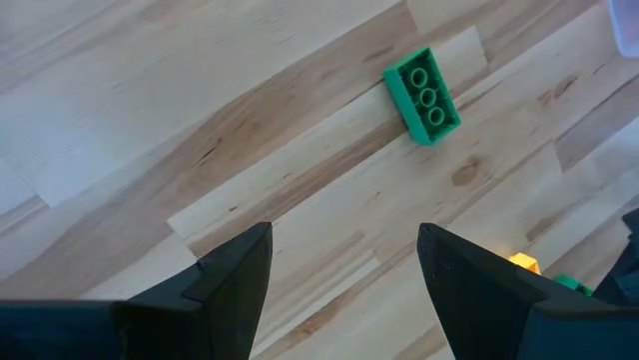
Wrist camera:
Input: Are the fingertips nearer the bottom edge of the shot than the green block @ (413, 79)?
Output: Yes
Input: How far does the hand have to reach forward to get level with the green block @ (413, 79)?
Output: 15.5 cm
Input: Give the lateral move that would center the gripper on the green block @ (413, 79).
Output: 5.8 cm right
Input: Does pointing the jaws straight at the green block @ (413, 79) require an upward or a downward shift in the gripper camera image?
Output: Up
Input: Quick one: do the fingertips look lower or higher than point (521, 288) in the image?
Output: Higher
